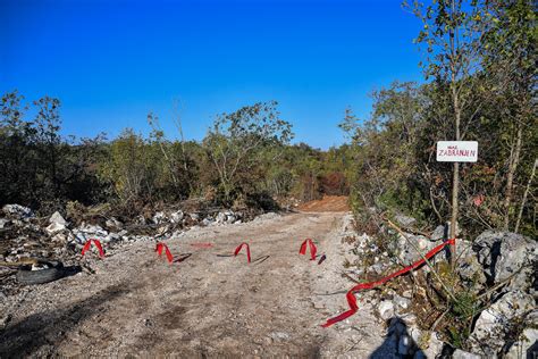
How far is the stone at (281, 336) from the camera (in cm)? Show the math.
Endpoints: (271, 335), (288, 335)
True span ≈ 21.8 cm
Apparent span = 288 - 271 = 17 px
Focal length ≈ 350 px
Distance from the camera = focal length × true span / apparent span = 350 × 21.8 / 17 = 448.8 cm
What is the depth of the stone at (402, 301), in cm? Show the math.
Endpoints: (393, 297), (408, 305)
True span ≈ 22.9 cm
Apparent span = √((408 - 393)² + (305 - 297)²) = 17 px
Distance from the camera = focal length × true span / apparent span = 350 × 22.9 / 17 = 471.5 cm
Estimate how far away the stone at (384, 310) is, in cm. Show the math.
Endpoints: (385, 299), (385, 319)
True span ≈ 26.7 cm
Apparent span = 319 - 299 = 20 px
Distance from the camera = focal length × true span / apparent span = 350 × 26.7 / 20 = 467.2 cm
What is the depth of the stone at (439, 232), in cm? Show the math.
Endpoints: (431, 233), (447, 233)
True span ≈ 28.8 cm
Apparent span = 447 - 431 = 16 px
Distance from the camera = focal length × true span / apparent span = 350 × 28.8 / 16 = 630.0 cm
